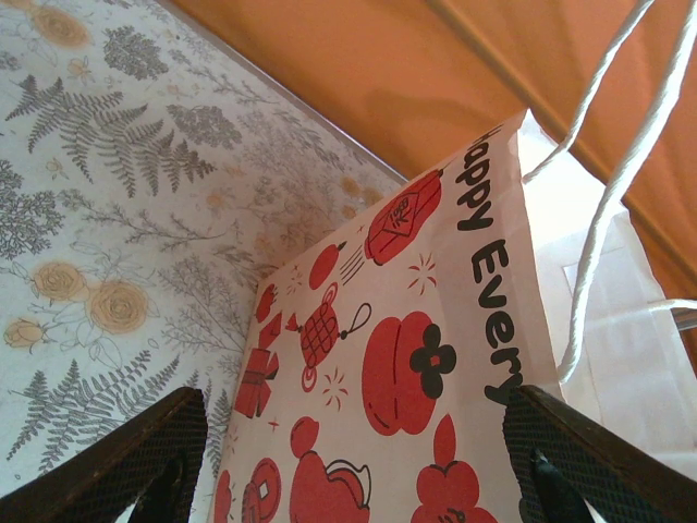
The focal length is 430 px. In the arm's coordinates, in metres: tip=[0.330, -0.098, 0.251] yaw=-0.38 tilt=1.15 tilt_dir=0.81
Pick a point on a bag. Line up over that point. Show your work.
Bag: at (393, 340)
Where the gripper would land: (101, 476)
Offset right in the picture ≈ 0.073 m
Offset up in the picture ≈ 0.052 m
Picture right, in the arm's axes = (cos(yaw), sin(yaw)) = (cos(-0.38), sin(-0.38)) = (0.929, -0.371)
Picture up, in the arm's axes = (-sin(yaw), cos(yaw)) = (0.371, 0.929)
Move = offset right * picture right + offset up * picture up = 0.073 * (0.929, -0.371) + 0.052 * (0.371, 0.929) = (0.087, 0.021) m
New position = tip + move = (0.330, -0.098) + (0.087, 0.021) = (0.417, -0.077) m
Distance to move = sqrt(0.087^2 + 0.021^2) = 0.089 m
Lined up before moving (within 0.02 m)? 0.089 >= 0.02, so no
